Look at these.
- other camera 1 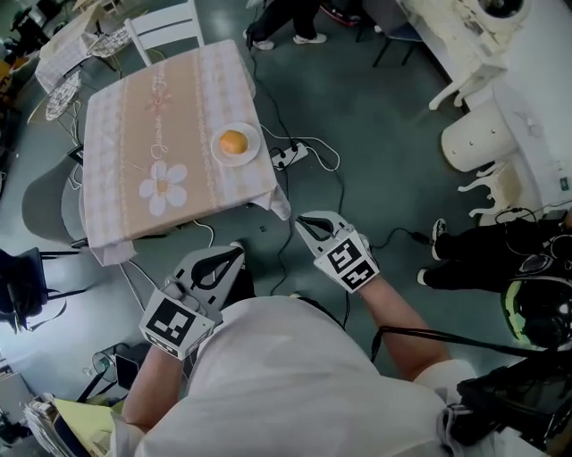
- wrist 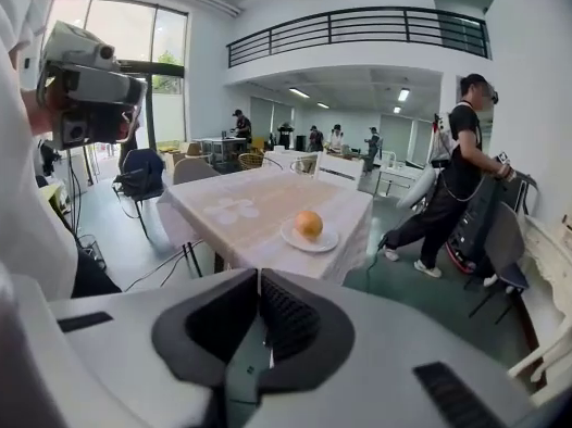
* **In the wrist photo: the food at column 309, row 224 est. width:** 75 mm
